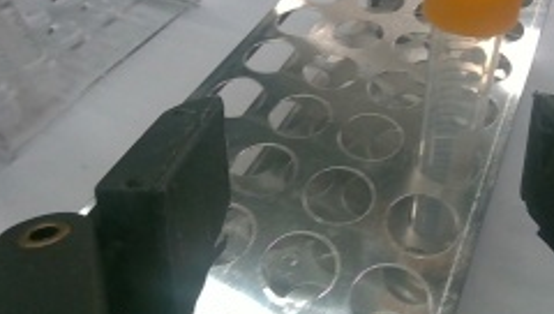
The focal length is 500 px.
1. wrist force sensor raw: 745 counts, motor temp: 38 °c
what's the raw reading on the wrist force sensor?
745 counts
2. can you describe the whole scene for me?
a shiny metal rack full of round holes sits on a white surface, with a clear orange-capped tube standing in it. dark gripper fingers show at the left and right edges. there's also a clear plastic object in the top left corner.
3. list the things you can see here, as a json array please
["metal rack with round holes", "clear tube with orange cap", "clear plastic object", "black gripper fingers", "white surface"]
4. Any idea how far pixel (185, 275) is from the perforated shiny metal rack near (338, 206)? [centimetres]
5.9
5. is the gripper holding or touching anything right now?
no, it doesn't look like it's holding anything
